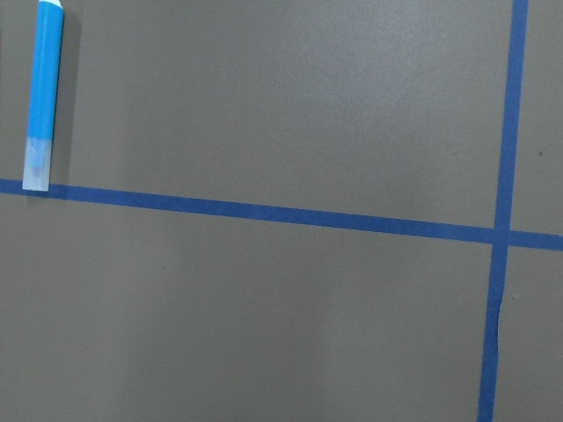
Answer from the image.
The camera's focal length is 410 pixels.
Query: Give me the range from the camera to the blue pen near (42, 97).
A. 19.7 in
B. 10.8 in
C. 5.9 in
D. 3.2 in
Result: B
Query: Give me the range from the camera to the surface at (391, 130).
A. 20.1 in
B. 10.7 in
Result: B
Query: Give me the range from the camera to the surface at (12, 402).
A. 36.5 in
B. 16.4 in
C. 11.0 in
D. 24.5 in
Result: C
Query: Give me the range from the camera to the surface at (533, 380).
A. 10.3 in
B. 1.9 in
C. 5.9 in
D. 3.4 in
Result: A
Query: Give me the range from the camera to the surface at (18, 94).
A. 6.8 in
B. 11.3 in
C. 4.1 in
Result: B
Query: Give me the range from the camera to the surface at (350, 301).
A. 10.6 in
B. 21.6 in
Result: A
